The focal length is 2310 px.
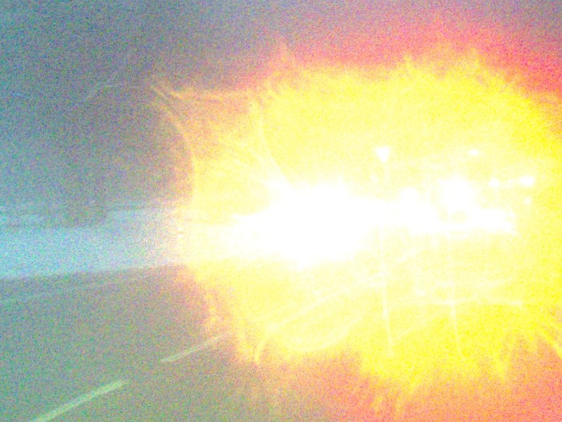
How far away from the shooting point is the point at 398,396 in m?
17.7

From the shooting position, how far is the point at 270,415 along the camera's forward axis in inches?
619

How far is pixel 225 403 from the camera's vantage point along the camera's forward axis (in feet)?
53.9

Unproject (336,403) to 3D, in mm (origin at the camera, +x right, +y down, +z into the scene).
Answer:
(400, 1374, 16622)

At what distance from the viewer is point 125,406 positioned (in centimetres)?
1584

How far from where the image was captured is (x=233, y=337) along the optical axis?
23.7 metres

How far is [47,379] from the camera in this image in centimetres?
1822

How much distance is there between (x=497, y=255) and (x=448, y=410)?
2674cm

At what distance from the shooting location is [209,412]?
51.6 ft

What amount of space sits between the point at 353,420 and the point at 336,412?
0.43ft

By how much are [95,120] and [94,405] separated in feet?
153

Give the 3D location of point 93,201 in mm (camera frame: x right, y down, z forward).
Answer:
(-5029, -252, 62126)

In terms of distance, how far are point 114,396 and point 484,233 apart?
27063 millimetres

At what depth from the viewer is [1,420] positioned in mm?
14436

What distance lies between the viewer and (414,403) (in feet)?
55.9

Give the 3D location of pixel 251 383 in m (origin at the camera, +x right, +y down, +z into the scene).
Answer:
(-0.24, 1.37, 18.48)

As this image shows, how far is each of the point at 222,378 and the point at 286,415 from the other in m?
2.71

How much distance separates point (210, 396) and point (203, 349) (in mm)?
4401
